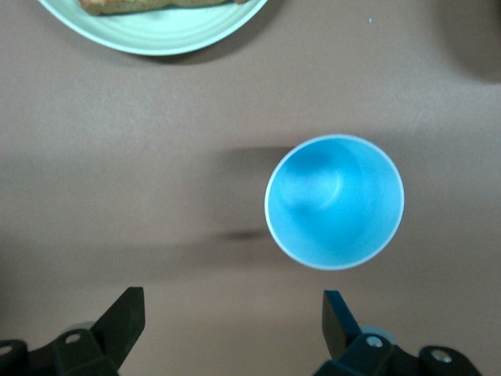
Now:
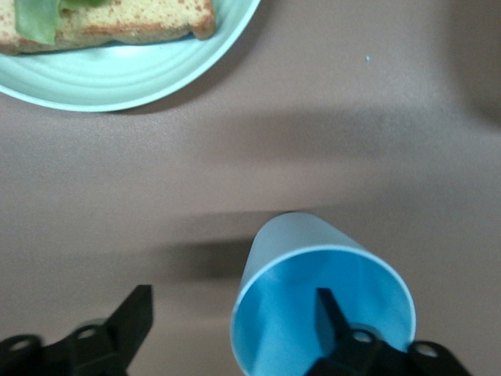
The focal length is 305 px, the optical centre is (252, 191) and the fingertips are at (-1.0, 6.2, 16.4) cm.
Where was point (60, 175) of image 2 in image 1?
[124, 110]
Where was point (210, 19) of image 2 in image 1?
out of view
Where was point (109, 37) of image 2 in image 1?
[170, 0]
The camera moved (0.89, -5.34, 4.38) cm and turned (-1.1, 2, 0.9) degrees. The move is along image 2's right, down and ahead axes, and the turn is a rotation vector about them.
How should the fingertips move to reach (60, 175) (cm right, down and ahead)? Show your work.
Same point in image 1: (124, 110)
Lens distortion: small
Corrected for the turn = (124, 110) rotated by (1.1, -2, -0.9) degrees = (109, 105)
Shift in y = 105 - 175 = -70 px
Pixels from centre = 105 - 191 = -86 px
Depth = (focal length * move down - pixels from centre * move ahead) / shift = (305 * (-5.34) - (-86) * 4.38) / (-70) = (-1628.7 - (-376.68)) / (-70) = -1252.02 / (-70) = 17.9 cm
Right of the camera = (x - centre x) * depth / focal length = (60 - 252) * 17.9 / 305 = -11.3 cm
Down from the camera = (y - centre y) * depth / focal length = (175 - 191) * 17.9 / 305 = -0.9 cm
Offset = (right, down, depth) - fingertips = (-11.3, -0.9, 17.9) - (-1.0, 6.2, 16.4) = (-10.3, -7.1, 1.5) cm
Between the fingers? no
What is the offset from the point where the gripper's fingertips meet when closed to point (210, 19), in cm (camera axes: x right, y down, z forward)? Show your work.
Same point in image 1: out of view, so can't triangulate
Depth by eye ~ 15.2 cm
Right of the camera ~ -2.2 cm
Down from the camera ~ -8.7 cm
Offset = (right, down, depth) - fingertips = (-2.2, -8.7, 15.2) - (-1.0, 6.2, 16.4) = (-1.2, -14.9, -1.2) cm
Between the fingers? no
